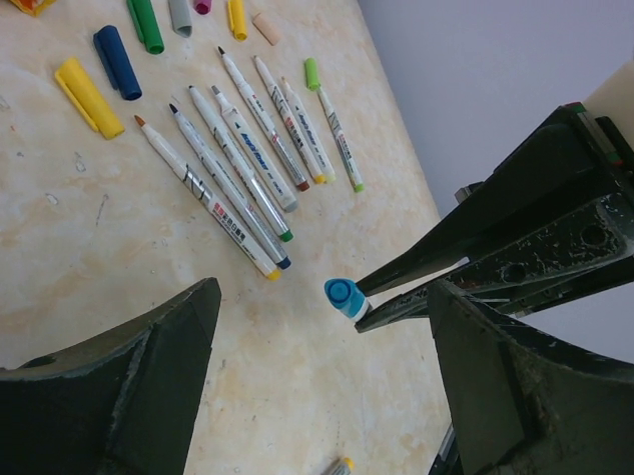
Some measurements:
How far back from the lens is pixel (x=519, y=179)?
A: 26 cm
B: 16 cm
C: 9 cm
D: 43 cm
B
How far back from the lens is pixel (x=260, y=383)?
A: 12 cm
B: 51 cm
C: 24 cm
C
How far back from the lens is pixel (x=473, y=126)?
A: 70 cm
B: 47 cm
A
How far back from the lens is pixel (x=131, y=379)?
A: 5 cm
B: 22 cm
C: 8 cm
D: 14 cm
C
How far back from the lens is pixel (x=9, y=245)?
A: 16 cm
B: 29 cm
A
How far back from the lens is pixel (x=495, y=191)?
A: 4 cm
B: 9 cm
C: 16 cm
C
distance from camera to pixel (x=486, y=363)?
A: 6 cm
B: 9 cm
B
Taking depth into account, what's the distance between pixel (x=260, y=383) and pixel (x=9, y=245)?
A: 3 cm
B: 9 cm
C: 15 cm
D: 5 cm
C
